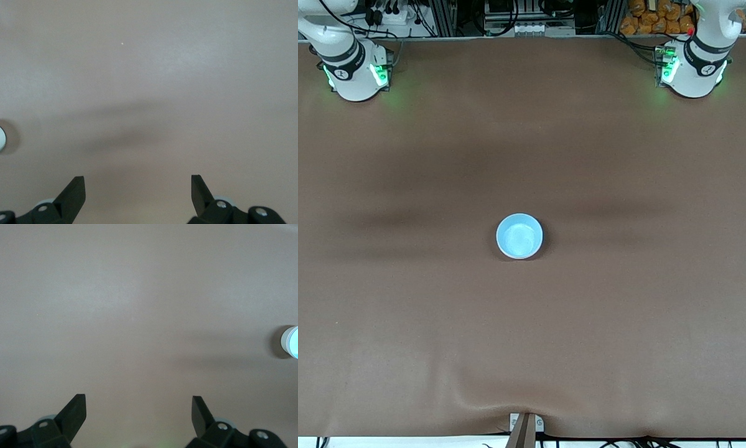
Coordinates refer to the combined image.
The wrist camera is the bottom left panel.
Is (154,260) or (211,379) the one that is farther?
(211,379)

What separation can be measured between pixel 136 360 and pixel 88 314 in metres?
0.24

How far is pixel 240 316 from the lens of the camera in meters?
0.62

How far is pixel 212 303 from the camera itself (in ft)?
2.04

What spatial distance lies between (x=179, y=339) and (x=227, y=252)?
1.083 feet

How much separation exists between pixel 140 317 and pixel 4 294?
0.49m

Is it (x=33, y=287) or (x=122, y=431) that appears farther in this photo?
(x=122, y=431)

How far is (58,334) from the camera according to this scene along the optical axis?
656 mm

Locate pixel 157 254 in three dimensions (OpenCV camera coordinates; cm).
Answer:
(2.6, -28.2, 60.6)

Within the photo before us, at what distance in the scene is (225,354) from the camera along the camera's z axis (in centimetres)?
64.2

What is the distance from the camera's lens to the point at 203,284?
0.61m

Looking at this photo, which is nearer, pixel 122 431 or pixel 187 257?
pixel 187 257

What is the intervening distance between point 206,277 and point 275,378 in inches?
17.21

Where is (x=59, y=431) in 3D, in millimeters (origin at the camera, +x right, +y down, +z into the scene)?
(-56, 58, 111)

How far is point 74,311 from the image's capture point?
0.64 meters

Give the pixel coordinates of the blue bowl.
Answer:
(293, 340)

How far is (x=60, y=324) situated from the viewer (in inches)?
25.60

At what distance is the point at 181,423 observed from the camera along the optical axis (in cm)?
68.0
